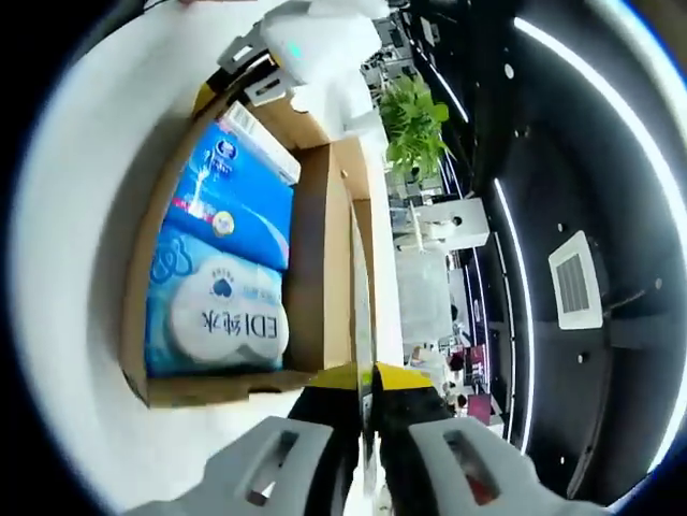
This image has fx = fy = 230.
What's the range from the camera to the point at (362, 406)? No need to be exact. roughly 3 inches
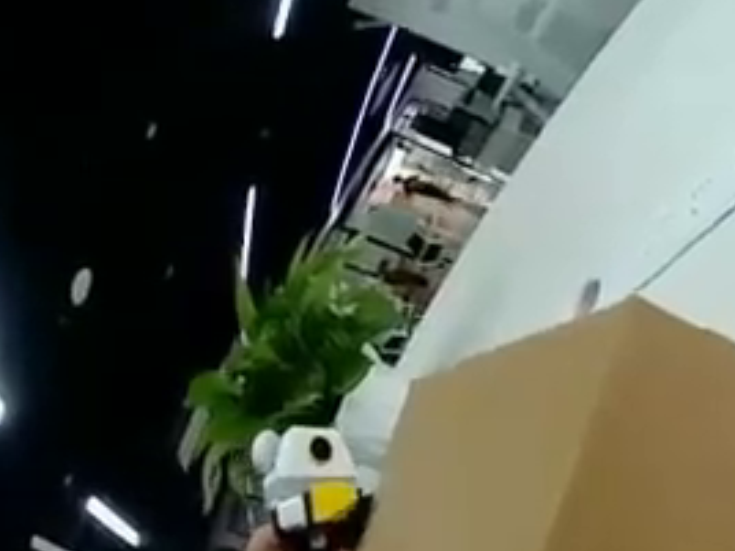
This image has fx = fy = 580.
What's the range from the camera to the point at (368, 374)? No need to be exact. roughly 29 inches
